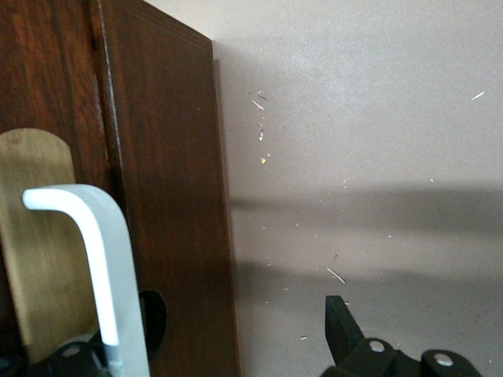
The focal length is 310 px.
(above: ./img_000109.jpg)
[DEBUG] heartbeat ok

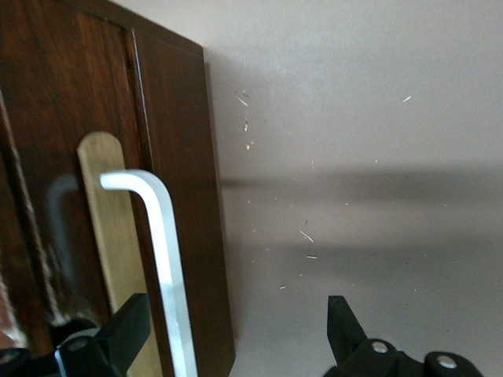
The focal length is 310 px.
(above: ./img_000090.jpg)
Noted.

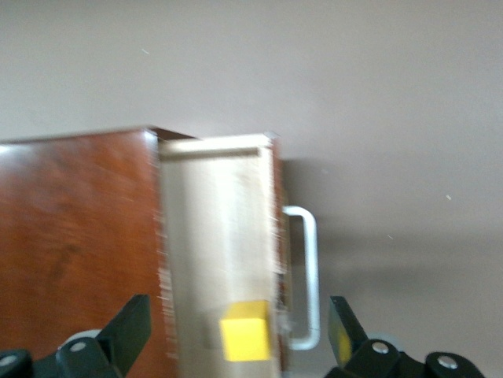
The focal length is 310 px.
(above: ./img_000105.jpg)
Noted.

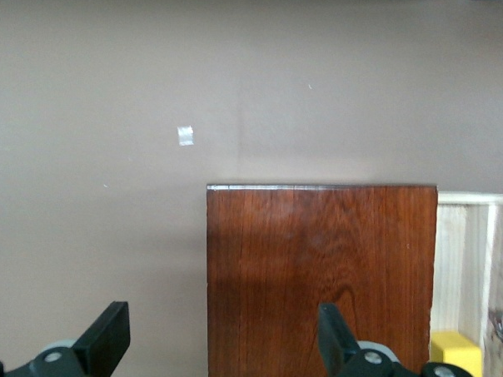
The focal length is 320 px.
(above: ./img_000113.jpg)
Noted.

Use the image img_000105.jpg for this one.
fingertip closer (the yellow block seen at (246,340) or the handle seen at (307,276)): the yellow block
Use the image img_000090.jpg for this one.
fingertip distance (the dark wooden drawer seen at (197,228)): 11 cm
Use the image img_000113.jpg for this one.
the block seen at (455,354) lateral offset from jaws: 29 cm right
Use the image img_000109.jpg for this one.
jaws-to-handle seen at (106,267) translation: 4 cm left / 4 cm up / 6 cm back
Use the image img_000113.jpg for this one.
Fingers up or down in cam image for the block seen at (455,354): down
